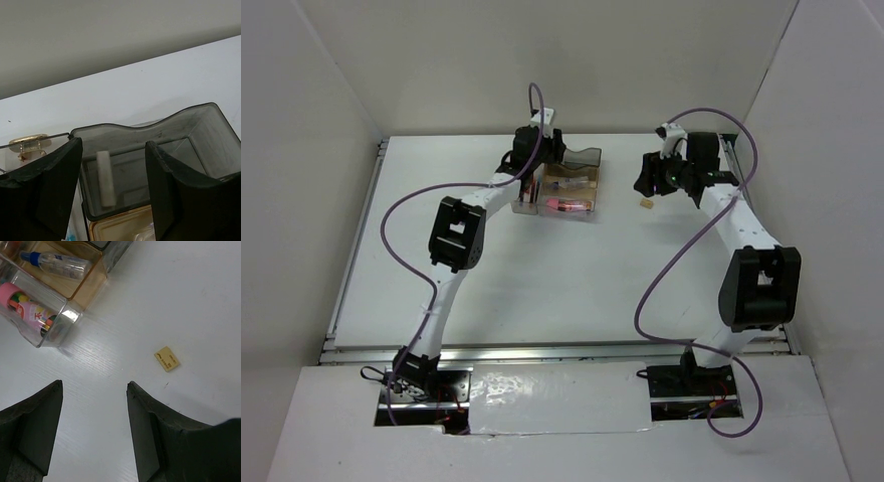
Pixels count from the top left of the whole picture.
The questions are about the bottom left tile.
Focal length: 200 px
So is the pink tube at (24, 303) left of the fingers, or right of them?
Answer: Left.
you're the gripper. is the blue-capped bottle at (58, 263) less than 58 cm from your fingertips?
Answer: Yes.
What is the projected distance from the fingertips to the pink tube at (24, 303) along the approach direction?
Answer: Roughly 18.3 cm.
